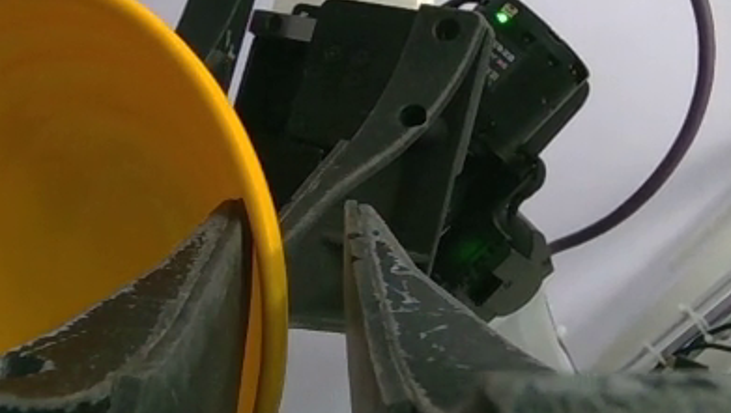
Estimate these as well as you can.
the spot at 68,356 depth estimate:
7.9 centimetres
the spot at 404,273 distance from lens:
10.6 centimetres
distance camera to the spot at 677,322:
80.1 centimetres
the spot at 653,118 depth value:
84.7 centimetres
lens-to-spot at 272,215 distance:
13.6 centimetres
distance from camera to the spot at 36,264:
20.0 centimetres
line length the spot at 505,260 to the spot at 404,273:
28.3 centimetres
